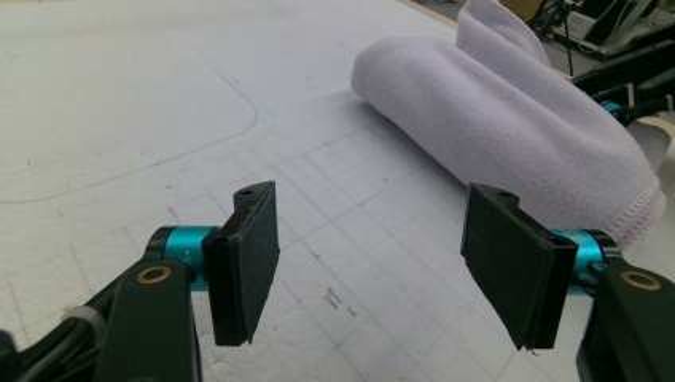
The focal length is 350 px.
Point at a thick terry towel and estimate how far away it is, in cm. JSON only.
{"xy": [505, 123], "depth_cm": 18.9}
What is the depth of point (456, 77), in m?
0.209
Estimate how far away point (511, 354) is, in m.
0.141
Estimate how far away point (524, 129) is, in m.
0.186
